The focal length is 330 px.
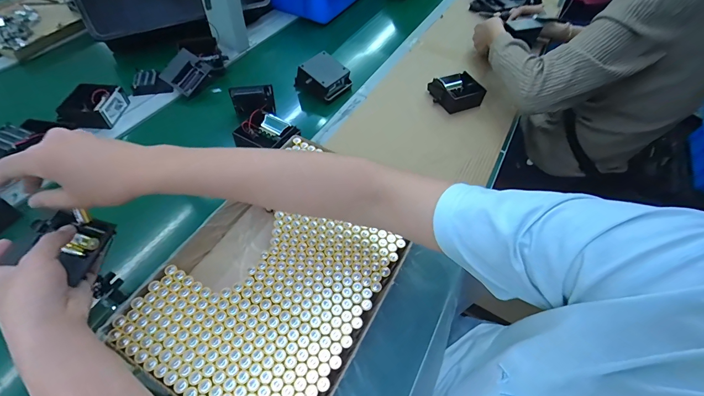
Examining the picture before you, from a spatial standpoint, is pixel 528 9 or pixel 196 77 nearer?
pixel 196 77

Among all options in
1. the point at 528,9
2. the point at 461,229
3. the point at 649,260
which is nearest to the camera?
the point at 649,260

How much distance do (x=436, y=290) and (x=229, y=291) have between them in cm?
27.3

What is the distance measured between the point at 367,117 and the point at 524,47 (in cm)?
38.4

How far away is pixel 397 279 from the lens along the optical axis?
428 mm

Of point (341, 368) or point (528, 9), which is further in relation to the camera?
point (528, 9)

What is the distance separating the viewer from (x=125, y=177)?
13.16 inches

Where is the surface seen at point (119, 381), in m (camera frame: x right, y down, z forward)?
(-0.218, 0.172, 0.311)

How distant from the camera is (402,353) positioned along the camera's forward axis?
1.348 feet

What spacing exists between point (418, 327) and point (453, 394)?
8.9 cm

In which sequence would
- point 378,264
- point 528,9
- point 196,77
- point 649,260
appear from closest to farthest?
point 649,260 < point 378,264 < point 196,77 < point 528,9

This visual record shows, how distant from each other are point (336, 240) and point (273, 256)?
3.39 inches

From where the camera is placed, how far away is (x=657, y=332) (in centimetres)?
19.2

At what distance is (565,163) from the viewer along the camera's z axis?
0.84 meters

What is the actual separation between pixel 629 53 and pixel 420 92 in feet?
1.29

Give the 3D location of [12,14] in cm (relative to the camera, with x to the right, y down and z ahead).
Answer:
(-86.2, -46.5, 84.2)

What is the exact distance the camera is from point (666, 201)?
200.3 cm

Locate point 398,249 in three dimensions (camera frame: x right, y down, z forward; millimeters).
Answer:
(63, 70, 450)

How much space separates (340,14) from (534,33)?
20.24 inches

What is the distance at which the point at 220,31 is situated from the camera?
0.77 m

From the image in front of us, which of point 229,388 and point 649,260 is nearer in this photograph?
point 649,260

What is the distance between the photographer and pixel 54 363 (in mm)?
288

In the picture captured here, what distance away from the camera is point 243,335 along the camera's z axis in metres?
0.38
